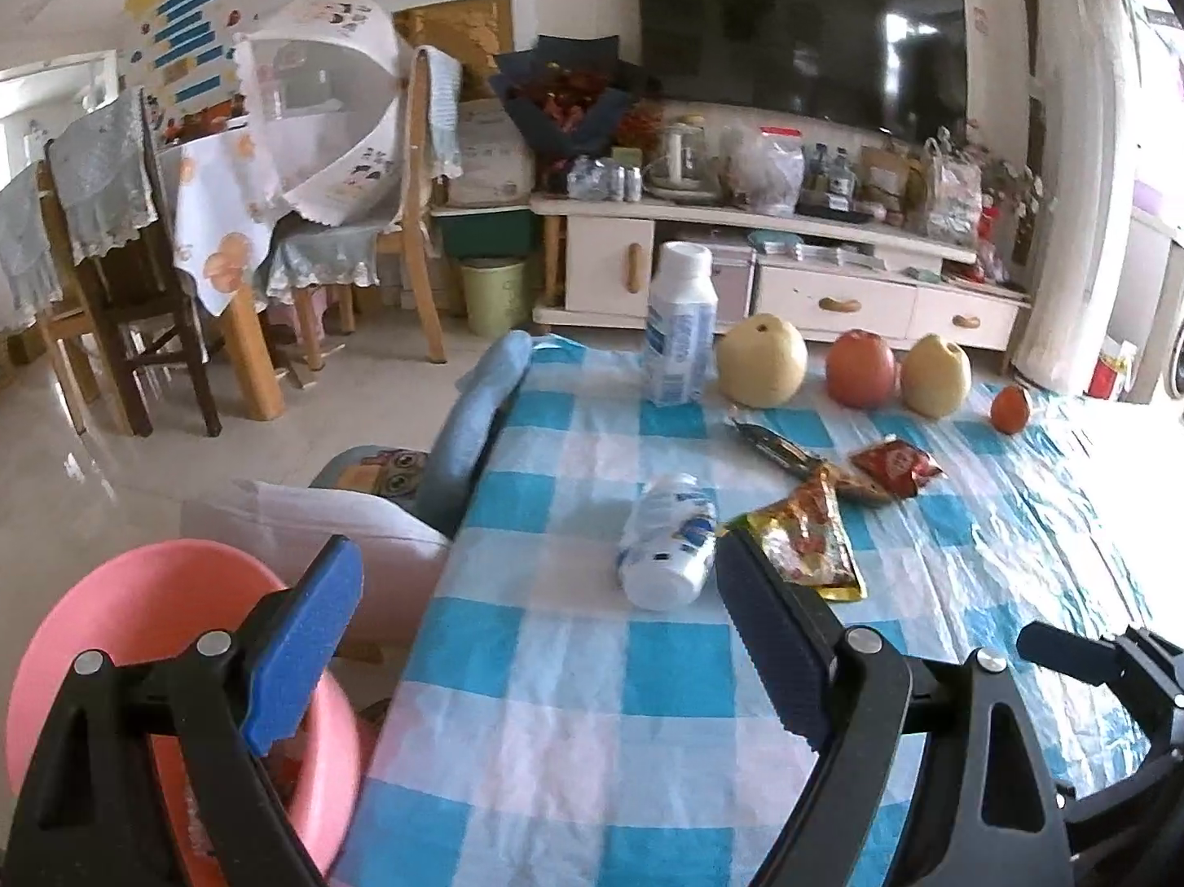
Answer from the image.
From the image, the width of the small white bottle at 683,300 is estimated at 0.054 m.
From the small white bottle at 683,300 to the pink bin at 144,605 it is 0.426 m.
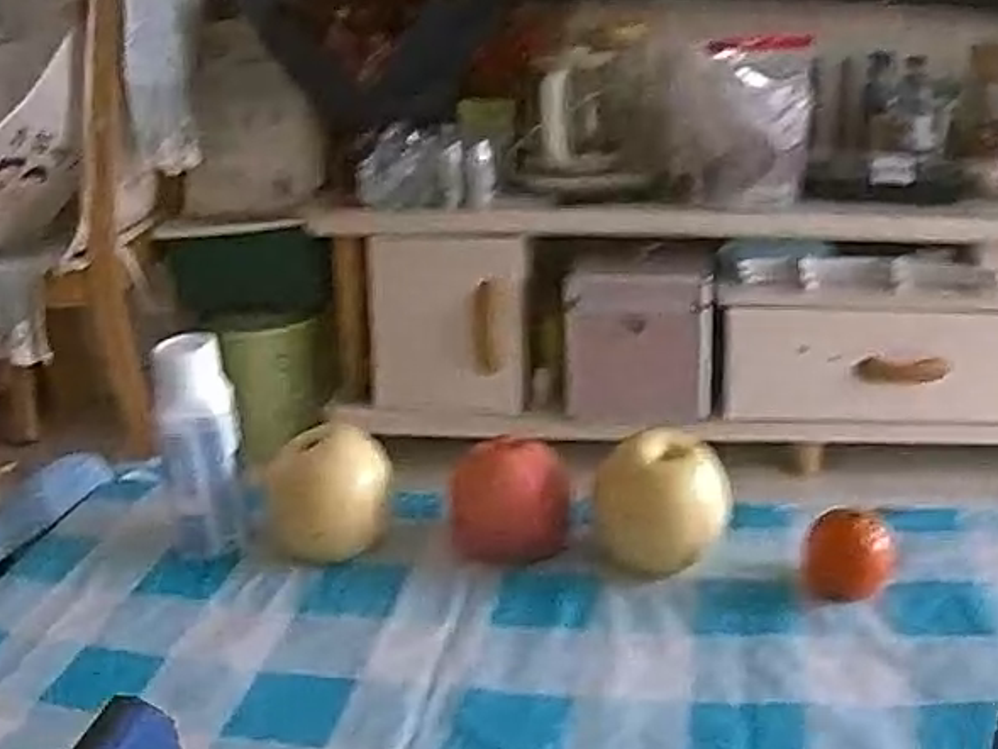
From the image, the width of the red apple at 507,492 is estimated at 0.071 m.
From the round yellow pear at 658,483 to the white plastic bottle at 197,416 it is 0.270 m.
